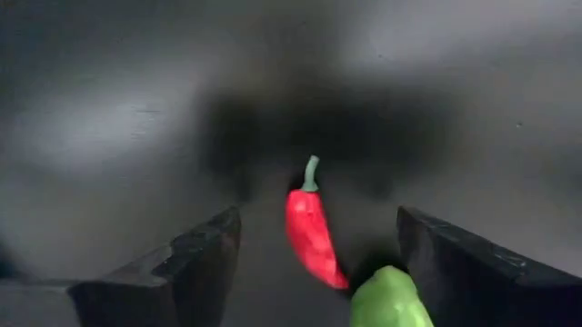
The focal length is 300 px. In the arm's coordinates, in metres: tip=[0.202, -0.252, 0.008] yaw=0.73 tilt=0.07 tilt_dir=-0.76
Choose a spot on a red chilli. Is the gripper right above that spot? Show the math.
Red chilli: at (307, 232)
Going straight down, the gripper lands at: (319, 208)
Error right in the picture ≈ -0.004 m
Error up in the picture ≈ -0.011 m
Picture right, in the arm's axes = (cos(yaw), sin(yaw)) = (cos(0.73), sin(0.73)) = (0.745, 0.667)
Picture up, in the arm's axes = (-sin(yaw), cos(yaw)) = (-0.667, 0.745)
Move = error right × picture right + error up × picture up = -0.004 × (0.745, 0.667) + (-0.011) × (-0.667, 0.745) = (0.004, -0.011) m
Goal = tip + move = (0.202, -0.252) + (0.004, -0.011) = (0.206, -0.263) m
Distance to move = √(0.004² + (-0.011)²) = 0.012 m
Lined up (within 0.02 m)? 0.012 < 0.02, so yes
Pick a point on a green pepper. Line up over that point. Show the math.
Green pepper: at (386, 304)
Going straight down, the gripper lands at: (319, 208)
Error right in the picture ≈ 0.026 m
Error up in the picture ≈ -0.034 m
Picture right, in the arm's axes = (cos(yaw), sin(yaw)) = (cos(0.73), sin(0.73)) = (0.745, 0.667)
Picture up, in the arm's axes = (-sin(yaw), cos(yaw)) = (-0.667, 0.745)
Move = error right × picture right + error up × picture up = 0.026 × (0.745, 0.667) + (-0.034) × (-0.667, 0.745) = (0.042, -0.008) m
Goal = tip + move = (0.202, -0.252) + (0.042, -0.008) = (0.244, -0.260) m
Distance to move = √(0.042² + (-0.008)²) = 0.043 m
Lined up before moving (within 0.02 m)? 0.043 ≥ 0.02, so no
